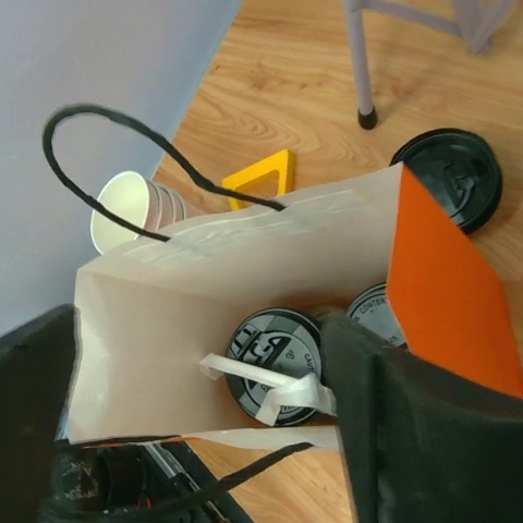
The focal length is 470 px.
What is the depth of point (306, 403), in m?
0.300
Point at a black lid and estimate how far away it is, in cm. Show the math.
Pixel: (449, 158)
Endpoints: (420, 135), (496, 207)
Span in the image = sqrt((496 - 420)^2 + (207 - 135)^2) = 105 px
Physical span: about 8.8 cm
Depth = focal length * physical span / span in the image = 470 * 8.8 / 105 = 39.4 cm
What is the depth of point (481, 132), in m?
0.425
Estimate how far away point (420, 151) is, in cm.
41.6
